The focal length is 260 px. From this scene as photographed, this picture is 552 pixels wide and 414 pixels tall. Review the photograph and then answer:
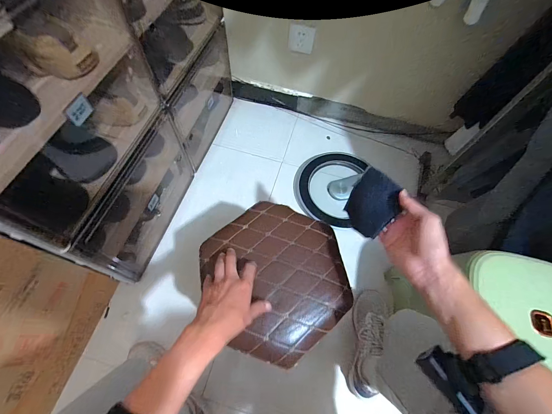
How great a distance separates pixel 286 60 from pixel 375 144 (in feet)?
1.760

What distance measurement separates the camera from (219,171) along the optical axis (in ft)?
3.426

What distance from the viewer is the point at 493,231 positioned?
673 mm

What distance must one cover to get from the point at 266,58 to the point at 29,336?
1146 mm

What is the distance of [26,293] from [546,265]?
3.579 ft

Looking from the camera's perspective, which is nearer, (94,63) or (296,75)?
(94,63)

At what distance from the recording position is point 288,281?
0.495 metres

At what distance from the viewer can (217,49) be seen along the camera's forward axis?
3.151 feet

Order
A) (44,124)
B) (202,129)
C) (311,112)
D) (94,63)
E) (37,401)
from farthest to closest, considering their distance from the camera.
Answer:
(311,112) → (202,129) → (37,401) → (94,63) → (44,124)

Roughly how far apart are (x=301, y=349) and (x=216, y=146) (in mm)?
857

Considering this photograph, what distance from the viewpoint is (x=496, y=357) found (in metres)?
0.271

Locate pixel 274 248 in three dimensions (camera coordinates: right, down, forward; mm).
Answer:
(-2, 83, 522)

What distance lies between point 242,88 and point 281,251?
0.906 m

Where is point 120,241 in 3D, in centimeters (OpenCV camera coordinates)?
(-41.6, 9.3, 70.7)

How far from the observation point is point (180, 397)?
11.00 inches

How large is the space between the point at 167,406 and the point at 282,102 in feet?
3.820

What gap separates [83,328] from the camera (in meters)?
0.732

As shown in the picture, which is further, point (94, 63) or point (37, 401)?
point (37, 401)

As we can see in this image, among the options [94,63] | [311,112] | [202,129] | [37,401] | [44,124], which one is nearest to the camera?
[44,124]

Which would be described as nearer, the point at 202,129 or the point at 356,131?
the point at 202,129

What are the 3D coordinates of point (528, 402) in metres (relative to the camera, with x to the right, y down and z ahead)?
(0.236, 0.182, 0.247)

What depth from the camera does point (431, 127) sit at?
1073mm

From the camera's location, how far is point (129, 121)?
63.4 cm
